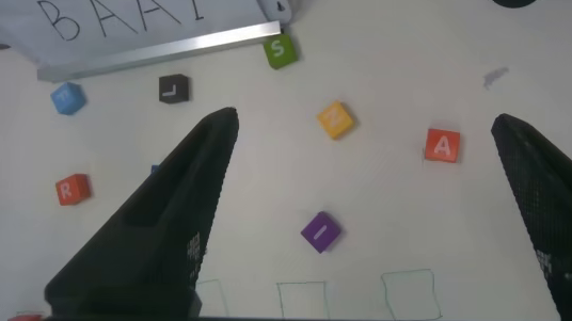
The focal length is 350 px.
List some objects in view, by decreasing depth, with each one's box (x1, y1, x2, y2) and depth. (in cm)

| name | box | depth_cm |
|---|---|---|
| blue cube | [51, 82, 85, 115] | 42.7 |
| red letter cube | [55, 174, 91, 206] | 41.0 |
| black letter cube | [159, 75, 189, 103] | 39.8 |
| green letter cube | [264, 34, 298, 69] | 37.8 |
| yellow letter cube | [317, 101, 354, 140] | 35.8 |
| purple letter cube | [301, 211, 341, 253] | 34.7 |
| red letter cube | [425, 129, 460, 163] | 33.6 |

